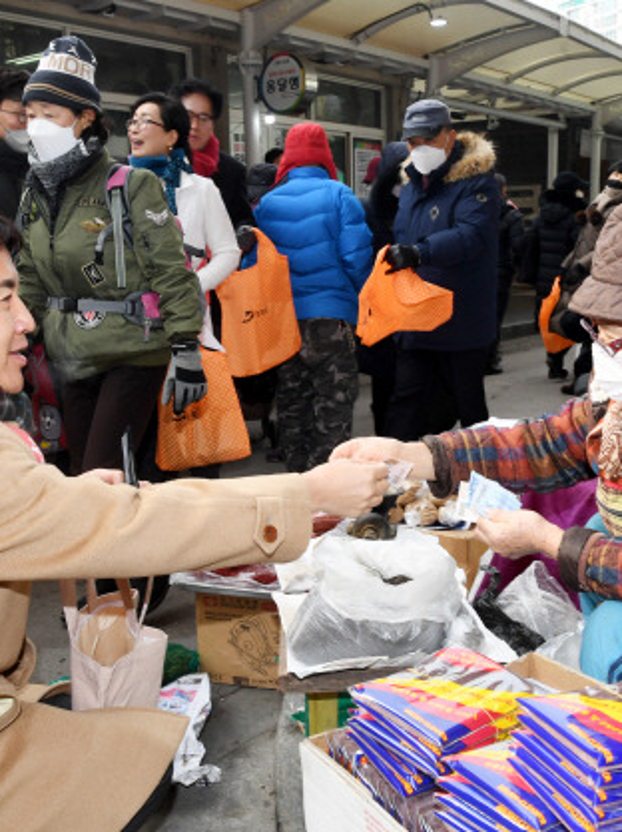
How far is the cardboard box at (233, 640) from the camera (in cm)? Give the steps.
Endpoints: (237, 595), (237, 686)
Physical size ≈ 29.5 cm
Size in the image = 686 − 595 = 91 px
Focal length ≈ 920 px
Distance = focal length × physical size ÷ size in the image = 920 × 29.5 ÷ 91 = 298.2 cm
